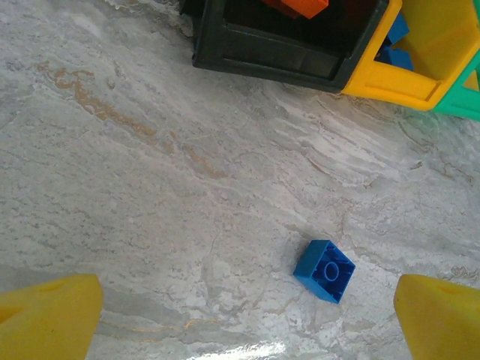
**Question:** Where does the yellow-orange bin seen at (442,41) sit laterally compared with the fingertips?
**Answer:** Right 18.0 centimeters.

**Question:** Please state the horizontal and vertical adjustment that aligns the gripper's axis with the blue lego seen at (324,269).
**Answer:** Right 5.4 centimeters, then down 7.2 centimeters.

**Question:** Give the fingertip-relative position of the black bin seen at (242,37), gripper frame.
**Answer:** Left 0.3 centimeters, then up 7.4 centimeters, then forward 12.8 centimeters.

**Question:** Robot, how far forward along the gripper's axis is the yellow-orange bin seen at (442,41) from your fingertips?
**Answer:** ~23.0 centimeters.

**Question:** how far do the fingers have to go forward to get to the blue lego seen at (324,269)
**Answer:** ~8.9 centimeters.

